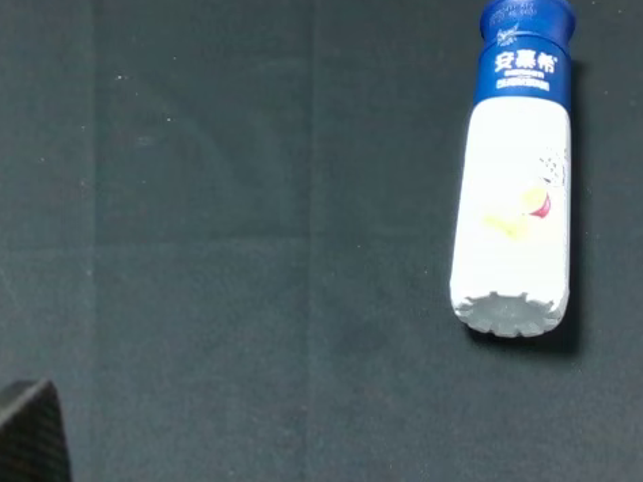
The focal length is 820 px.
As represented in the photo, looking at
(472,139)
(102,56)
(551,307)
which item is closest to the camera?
(551,307)

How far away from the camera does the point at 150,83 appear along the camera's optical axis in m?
0.450

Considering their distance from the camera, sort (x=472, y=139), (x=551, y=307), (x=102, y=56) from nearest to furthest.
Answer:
(x=551, y=307) → (x=472, y=139) → (x=102, y=56)

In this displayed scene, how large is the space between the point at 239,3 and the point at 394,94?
0.362ft

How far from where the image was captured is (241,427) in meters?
0.355

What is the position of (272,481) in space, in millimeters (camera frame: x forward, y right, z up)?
(344, -20, -98)

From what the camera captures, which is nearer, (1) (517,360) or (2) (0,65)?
(1) (517,360)

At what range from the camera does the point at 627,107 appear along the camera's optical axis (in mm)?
426

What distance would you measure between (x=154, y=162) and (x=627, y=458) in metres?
0.262

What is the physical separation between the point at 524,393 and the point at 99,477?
0.180m

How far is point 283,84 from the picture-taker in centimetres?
44.5

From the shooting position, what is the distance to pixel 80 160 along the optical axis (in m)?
0.428

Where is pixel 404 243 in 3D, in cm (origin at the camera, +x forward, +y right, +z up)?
(39.4, 4.0, -0.1)

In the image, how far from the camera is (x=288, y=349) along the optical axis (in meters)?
0.371

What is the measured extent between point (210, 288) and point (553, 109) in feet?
0.591

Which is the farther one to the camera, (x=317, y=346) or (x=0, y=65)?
(x=0, y=65)

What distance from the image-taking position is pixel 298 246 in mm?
396

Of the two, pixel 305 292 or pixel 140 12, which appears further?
pixel 140 12

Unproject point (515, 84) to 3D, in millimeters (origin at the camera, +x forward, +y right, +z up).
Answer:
(384, 92, 74)

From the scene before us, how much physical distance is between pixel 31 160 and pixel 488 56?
236 millimetres

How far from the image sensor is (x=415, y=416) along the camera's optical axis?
1.158 ft

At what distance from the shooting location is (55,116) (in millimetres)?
443

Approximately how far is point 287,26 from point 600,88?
0.575 ft
